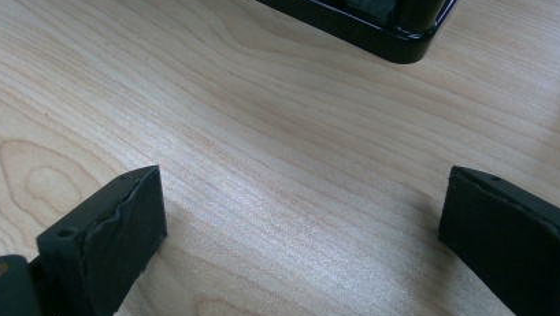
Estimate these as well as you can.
farther from camera: the surface at (494,167) or the surface at (504,188)?

the surface at (494,167)

Give me the range from the camera to the surface at (207,241). Answer in cm.

approx. 9.5 cm

For this image, determine the depth of the surface at (111,298). Answer in cm.

approx. 6.2 cm

Estimate the distance between the camera and the surface at (329,21). Answer in cm.

approx. 13.5 cm

Give me the depth of the surface at (452,96). Answer in cm.

approx. 12.2 cm

Check whether the distance from the camera to the surface at (80,41) is below 20 cm. True or false?

true

